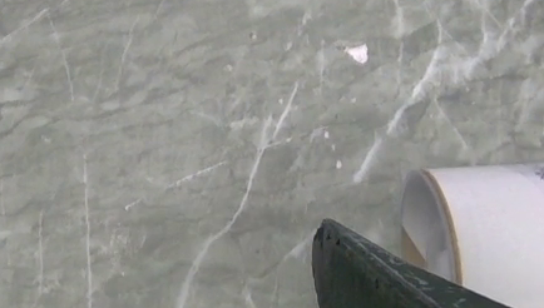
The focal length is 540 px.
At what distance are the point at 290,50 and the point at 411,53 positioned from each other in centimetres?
5.8

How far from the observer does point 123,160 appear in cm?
25.2

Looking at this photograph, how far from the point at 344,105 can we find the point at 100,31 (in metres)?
0.137

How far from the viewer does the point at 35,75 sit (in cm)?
27.6

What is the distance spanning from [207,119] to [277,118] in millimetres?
33

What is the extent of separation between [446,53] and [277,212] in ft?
0.375

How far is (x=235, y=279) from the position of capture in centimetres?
22.7

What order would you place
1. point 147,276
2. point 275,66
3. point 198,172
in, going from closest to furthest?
point 147,276, point 198,172, point 275,66

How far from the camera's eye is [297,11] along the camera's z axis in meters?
0.291

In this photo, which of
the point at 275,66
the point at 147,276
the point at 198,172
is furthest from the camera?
the point at 275,66

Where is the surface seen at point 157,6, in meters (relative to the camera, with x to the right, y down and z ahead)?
(-0.064, -0.082, 0.295)

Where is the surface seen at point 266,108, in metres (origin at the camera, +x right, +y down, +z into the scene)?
(-0.004, -0.022, 0.265)

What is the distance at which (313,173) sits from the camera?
24.9cm

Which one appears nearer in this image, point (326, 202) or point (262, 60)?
point (326, 202)

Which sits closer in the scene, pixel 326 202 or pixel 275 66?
pixel 326 202

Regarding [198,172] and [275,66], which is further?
[275,66]

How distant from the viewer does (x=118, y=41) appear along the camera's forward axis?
28.4cm

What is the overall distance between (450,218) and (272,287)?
82 mm

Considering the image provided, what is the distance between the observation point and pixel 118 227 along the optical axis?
237 millimetres

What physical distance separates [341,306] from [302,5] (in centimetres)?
20.0

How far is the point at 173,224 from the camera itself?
238mm

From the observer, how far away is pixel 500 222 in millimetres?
172

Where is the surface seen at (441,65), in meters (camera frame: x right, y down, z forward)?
(0.078, -0.041, 0.273)
